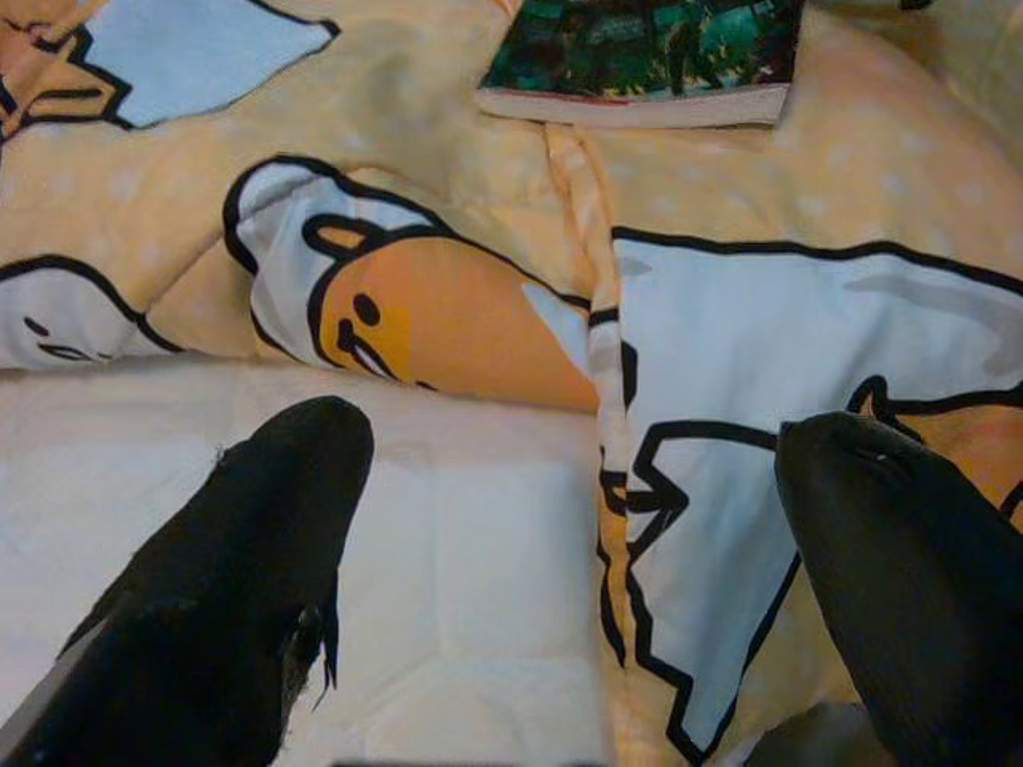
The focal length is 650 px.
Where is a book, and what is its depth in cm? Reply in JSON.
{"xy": [648, 56], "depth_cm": 29.9}
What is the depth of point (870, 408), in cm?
23.6
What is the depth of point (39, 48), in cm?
30.0
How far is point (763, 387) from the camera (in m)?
0.224
